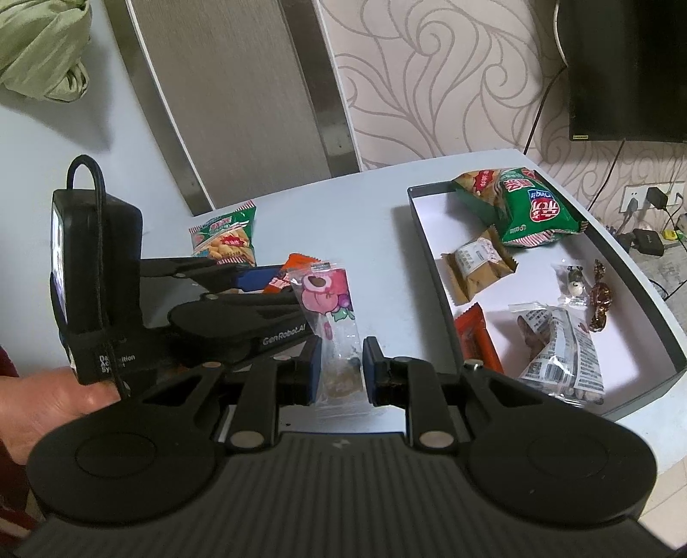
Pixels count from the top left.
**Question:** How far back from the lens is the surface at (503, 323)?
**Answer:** 23.5 cm.

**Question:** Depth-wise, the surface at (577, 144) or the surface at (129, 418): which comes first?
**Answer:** The surface at (129, 418).

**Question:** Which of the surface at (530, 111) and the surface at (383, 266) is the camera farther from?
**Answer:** The surface at (530, 111).

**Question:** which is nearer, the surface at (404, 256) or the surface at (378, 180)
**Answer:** The surface at (404, 256).

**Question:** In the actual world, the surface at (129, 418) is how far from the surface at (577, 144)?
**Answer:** 84.1 cm.

